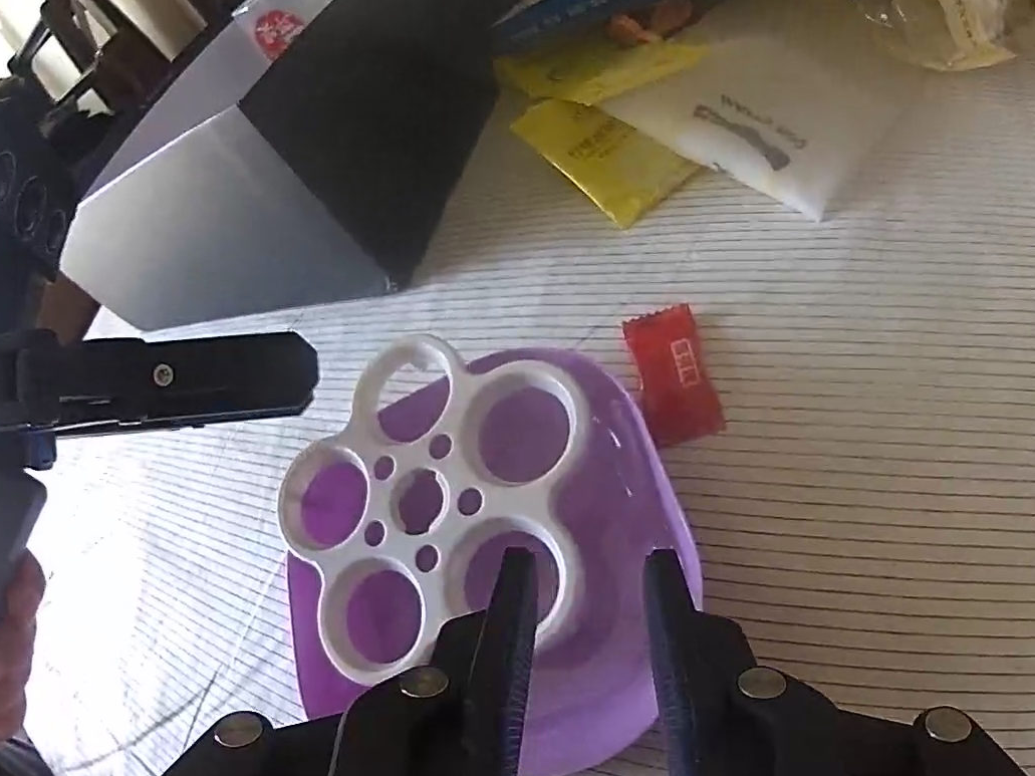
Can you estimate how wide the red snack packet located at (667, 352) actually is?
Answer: around 21 mm
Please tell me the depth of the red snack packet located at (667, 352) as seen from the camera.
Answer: around 193 mm
